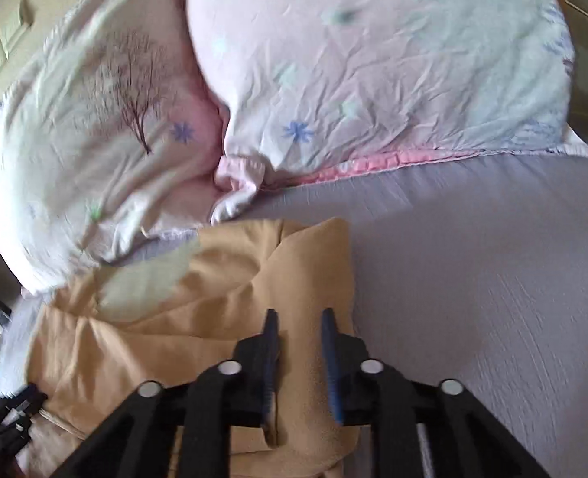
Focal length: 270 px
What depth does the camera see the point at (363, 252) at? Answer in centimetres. 19.6
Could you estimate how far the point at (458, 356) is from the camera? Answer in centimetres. 12.4
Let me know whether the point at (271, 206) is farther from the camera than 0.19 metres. Yes.
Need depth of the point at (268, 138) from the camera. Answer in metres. 0.222
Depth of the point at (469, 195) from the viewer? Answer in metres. 0.202
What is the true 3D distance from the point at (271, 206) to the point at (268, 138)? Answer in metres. 0.071
